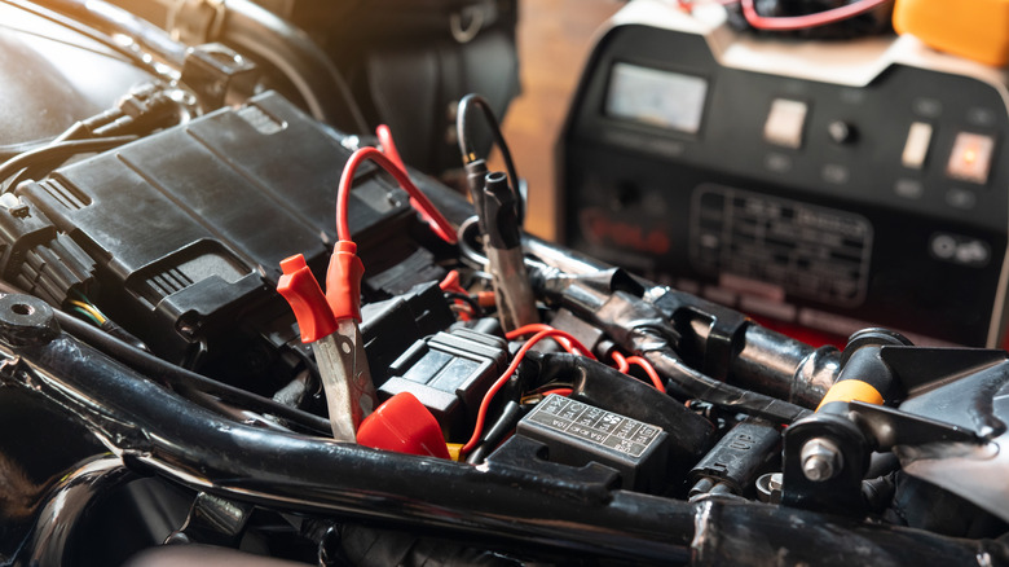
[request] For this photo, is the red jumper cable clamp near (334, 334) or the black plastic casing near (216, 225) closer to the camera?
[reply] red jumper cable clamp
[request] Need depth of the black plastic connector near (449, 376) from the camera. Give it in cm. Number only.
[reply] 69.5
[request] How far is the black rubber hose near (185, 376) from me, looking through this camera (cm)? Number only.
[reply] 68.5
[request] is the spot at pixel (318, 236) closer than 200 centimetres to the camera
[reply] yes
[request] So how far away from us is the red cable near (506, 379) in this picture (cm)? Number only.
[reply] 69.9
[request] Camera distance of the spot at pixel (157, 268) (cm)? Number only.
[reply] 73.2
